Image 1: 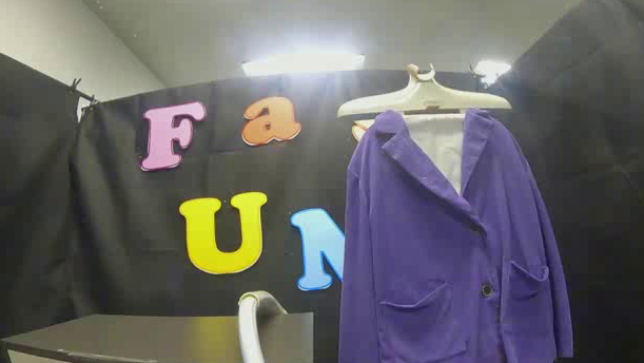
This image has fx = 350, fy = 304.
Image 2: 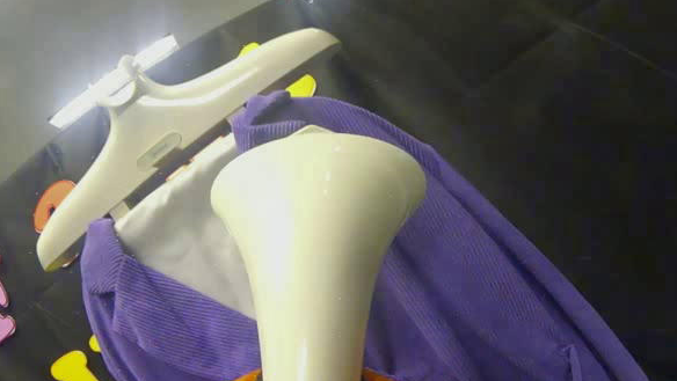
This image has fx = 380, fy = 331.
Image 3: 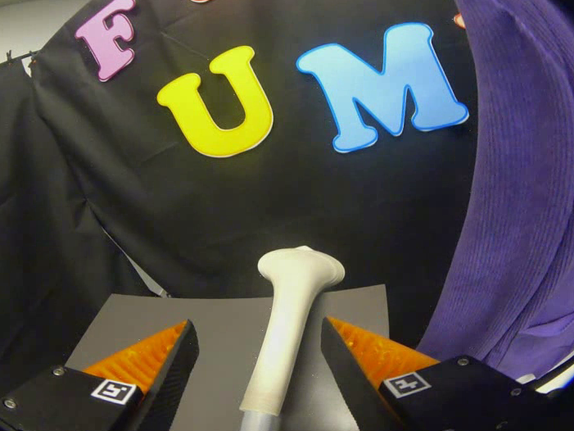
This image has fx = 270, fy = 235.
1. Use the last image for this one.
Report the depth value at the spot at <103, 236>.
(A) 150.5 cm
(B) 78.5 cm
(B) 78.5 cm
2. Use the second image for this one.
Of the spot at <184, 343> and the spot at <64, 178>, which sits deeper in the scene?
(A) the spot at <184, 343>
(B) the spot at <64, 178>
(B) the spot at <64, 178>
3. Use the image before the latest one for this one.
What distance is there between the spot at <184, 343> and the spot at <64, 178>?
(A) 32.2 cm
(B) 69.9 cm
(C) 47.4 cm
(B) 69.9 cm
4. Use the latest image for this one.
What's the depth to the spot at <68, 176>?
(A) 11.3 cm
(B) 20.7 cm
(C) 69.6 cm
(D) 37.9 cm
(C) 69.6 cm
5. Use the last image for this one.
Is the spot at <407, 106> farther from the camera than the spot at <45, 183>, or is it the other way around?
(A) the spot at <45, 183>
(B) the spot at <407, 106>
(A) the spot at <45, 183>
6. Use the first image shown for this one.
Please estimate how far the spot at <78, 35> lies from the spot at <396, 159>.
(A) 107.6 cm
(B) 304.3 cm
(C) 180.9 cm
(C) 180.9 cm
